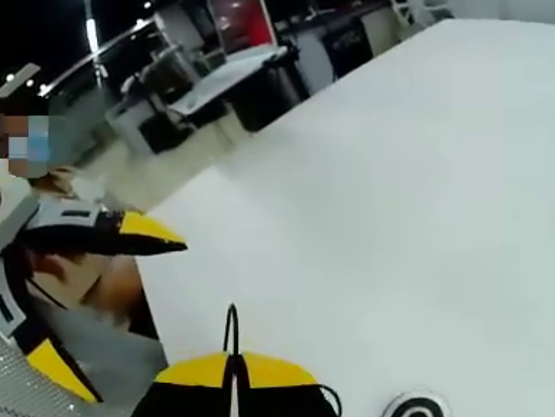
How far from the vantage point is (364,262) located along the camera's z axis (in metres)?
0.25

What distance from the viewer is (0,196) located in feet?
0.46

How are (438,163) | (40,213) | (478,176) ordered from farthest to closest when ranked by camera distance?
1. (438,163)
2. (478,176)
3. (40,213)

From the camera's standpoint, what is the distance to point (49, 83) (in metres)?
3.16

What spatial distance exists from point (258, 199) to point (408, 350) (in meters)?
0.27

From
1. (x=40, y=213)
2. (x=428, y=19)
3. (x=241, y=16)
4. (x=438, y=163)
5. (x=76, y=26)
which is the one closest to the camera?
(x=40, y=213)

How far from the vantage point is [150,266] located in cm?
37.1

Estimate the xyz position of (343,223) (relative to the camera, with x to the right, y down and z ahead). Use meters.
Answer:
(0.066, 0.015, 0.296)

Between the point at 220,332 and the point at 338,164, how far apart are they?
0.811 feet

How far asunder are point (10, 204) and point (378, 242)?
0.976 feet

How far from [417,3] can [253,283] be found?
7.930 feet

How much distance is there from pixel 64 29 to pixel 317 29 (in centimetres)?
333.2

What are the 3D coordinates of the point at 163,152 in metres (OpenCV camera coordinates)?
(-1.365, -0.683, 3.403)

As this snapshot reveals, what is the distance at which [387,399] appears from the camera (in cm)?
15.4

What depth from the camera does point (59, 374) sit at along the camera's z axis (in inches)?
4.42

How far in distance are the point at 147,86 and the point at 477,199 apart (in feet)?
11.85

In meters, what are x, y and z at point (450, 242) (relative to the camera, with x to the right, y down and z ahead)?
(0.146, 0.028, 0.223)

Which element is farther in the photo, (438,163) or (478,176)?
(438,163)

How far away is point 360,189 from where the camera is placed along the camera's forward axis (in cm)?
32.5

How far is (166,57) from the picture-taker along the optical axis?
3.10 metres

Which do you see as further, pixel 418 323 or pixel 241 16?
pixel 241 16

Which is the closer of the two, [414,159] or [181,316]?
[181,316]

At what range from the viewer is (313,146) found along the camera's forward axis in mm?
449
